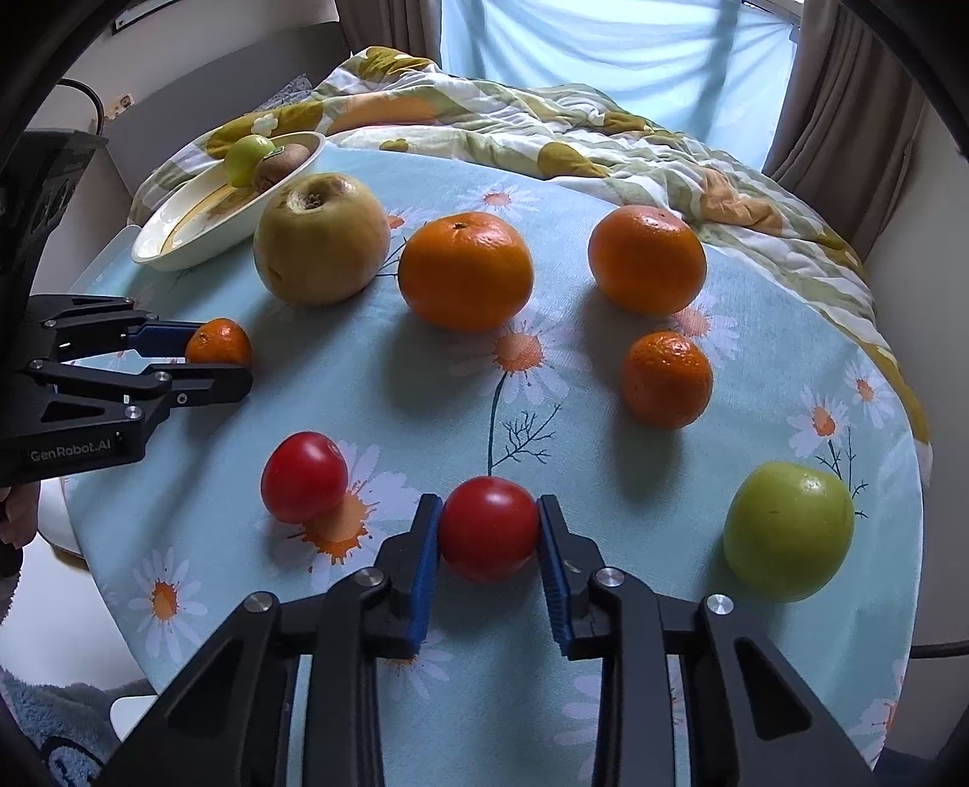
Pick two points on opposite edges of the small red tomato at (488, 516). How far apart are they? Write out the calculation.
Physical span ≈ 3.3 cm
Edges: (488, 476), (488, 582)
Span in the image = 582 - 476 = 106 px
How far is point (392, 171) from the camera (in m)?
0.25
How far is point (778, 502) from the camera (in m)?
0.09
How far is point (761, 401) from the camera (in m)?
0.15
